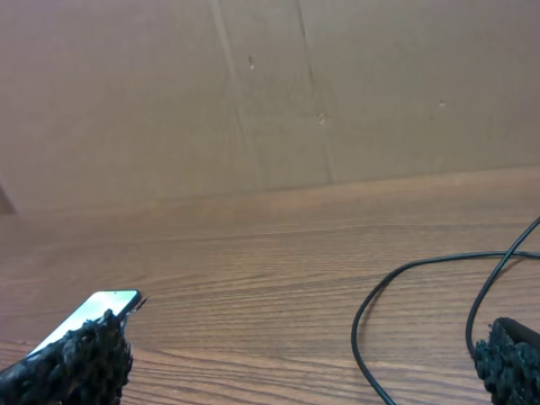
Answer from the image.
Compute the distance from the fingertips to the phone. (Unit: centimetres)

43.0 centimeters

